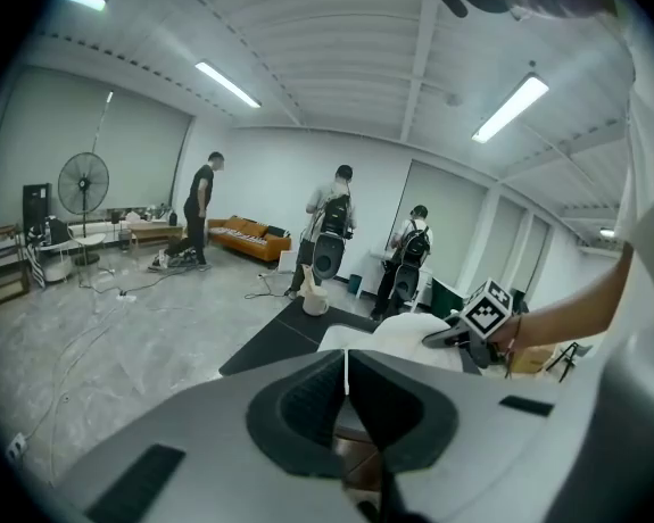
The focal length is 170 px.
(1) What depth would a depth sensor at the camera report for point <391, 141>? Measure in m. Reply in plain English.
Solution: Estimated at 2.49 m.
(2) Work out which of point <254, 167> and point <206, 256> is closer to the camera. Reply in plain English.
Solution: It looks like point <206, 256> is nearer.
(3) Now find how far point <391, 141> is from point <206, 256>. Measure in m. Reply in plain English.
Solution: It's about 3.83 m.
